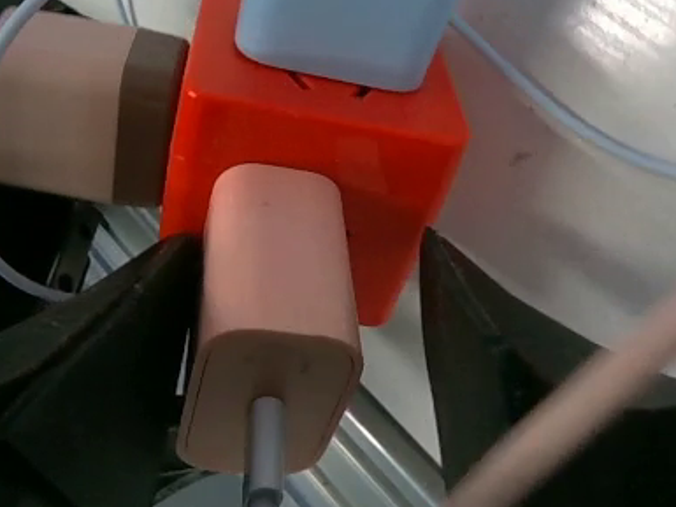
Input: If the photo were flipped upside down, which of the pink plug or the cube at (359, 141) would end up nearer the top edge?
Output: the pink plug
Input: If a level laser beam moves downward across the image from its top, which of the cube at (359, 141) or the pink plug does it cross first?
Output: the cube
